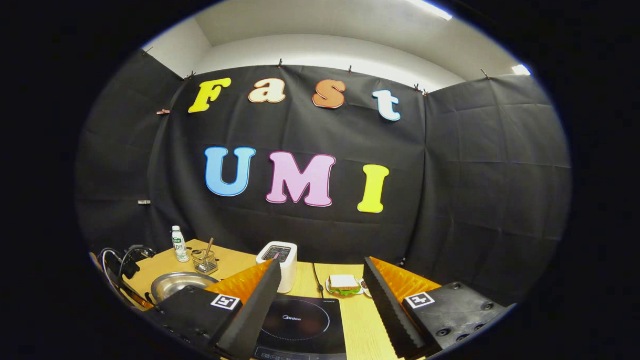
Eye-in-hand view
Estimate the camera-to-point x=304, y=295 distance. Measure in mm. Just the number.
483
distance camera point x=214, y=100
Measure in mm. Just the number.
872
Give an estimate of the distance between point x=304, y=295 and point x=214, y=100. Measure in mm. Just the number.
1336
